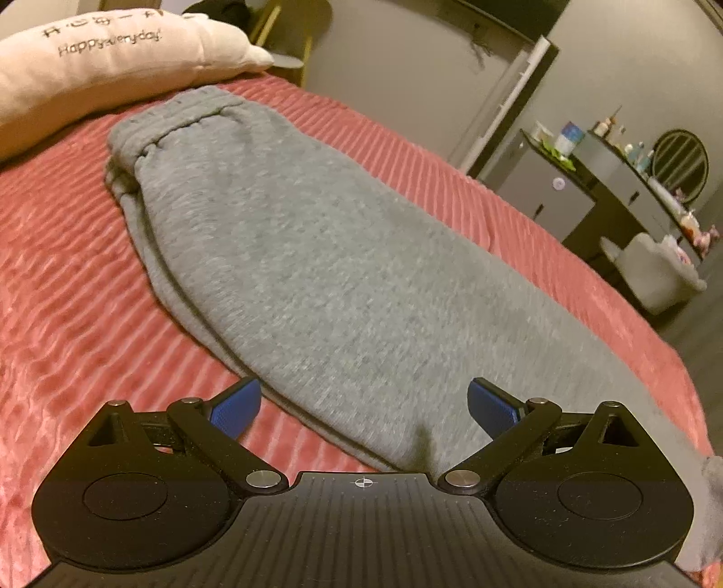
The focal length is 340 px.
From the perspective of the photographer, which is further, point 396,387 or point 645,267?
point 645,267

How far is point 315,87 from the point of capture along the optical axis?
1748mm

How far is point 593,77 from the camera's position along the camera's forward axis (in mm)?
1140

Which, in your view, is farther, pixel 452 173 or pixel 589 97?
pixel 589 97

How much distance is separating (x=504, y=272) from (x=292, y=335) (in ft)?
0.73

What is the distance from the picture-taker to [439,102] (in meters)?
1.63

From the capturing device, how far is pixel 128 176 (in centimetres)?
20.9

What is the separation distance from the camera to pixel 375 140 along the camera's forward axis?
0.48 m

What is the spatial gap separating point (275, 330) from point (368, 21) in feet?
6.54

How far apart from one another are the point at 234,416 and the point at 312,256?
0.488 ft

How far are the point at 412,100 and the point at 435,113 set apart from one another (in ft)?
0.49

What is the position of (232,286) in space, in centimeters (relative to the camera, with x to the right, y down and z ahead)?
(-8.0, -0.6, 19.1)

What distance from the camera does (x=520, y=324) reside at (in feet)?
0.90

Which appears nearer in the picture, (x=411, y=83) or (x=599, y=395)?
(x=599, y=395)

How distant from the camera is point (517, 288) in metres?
0.30

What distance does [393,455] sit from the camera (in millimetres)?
175

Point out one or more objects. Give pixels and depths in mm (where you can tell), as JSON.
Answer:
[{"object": "pale stool", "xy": [655, 272], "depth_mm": 1046}, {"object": "cream pillow", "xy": [113, 59]}, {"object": "round mirror", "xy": [680, 165]}, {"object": "grey cabinet", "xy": [547, 199], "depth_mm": 1310}, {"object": "pink ribbed bedspread", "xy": [59, 281]}]

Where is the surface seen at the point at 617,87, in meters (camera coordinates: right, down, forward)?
(1.284, -1.064, 1.107)
